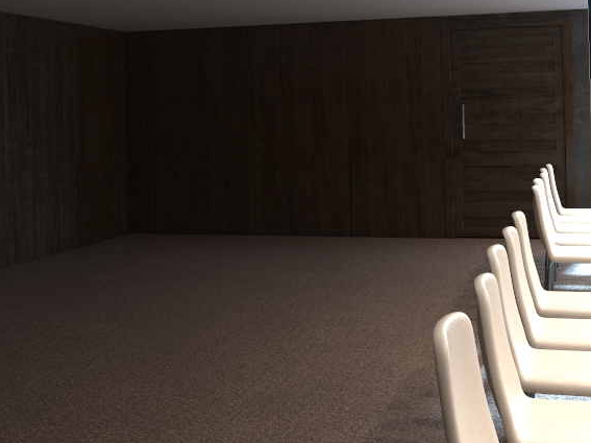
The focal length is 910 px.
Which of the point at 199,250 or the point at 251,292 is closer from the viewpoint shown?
the point at 251,292

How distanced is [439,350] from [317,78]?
27.8ft

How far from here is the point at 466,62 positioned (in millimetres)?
9859

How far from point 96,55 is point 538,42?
4.98 m

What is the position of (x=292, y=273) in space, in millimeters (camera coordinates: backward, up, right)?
(-8230, -449, -25)

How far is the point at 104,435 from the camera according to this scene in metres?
4.28

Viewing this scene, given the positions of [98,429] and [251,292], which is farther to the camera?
[251,292]

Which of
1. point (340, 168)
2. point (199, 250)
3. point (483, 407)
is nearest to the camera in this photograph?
point (483, 407)

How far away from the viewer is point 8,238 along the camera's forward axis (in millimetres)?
9054

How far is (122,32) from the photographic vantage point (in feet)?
36.0

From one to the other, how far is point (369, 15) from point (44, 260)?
166 inches

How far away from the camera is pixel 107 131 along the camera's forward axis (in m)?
10.7

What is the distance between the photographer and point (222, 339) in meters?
5.95

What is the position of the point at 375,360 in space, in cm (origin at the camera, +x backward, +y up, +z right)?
(-535, -78, 46)

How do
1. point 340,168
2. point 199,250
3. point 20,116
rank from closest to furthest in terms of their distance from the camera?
1. point 20,116
2. point 199,250
3. point 340,168

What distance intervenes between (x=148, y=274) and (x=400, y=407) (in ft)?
14.1

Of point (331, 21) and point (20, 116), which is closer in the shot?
point (20, 116)

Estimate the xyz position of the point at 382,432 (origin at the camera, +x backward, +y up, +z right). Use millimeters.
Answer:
(-4188, -918, 385)

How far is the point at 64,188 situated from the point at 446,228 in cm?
417

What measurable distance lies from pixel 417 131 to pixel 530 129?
1.23 metres

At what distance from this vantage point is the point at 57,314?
6.84 meters

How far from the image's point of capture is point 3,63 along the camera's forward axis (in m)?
8.82

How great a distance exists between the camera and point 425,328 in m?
6.05
